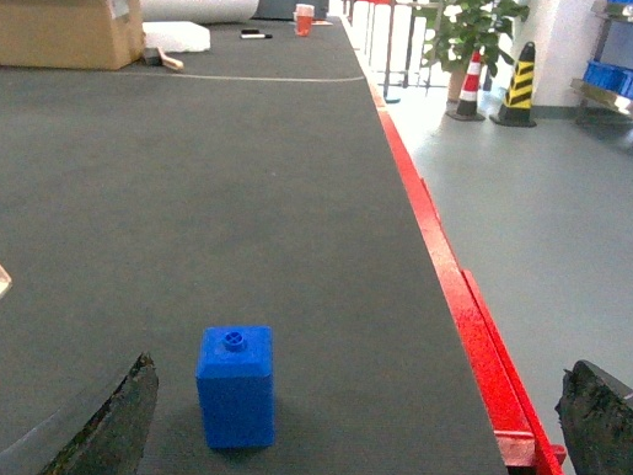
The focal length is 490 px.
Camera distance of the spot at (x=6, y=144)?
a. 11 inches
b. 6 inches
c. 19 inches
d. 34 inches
d.
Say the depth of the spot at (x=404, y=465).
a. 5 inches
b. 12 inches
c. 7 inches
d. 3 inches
b.
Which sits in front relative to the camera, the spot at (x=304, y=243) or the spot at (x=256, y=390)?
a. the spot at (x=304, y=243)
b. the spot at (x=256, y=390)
b.
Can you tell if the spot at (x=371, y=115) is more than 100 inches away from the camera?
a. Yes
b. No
b.
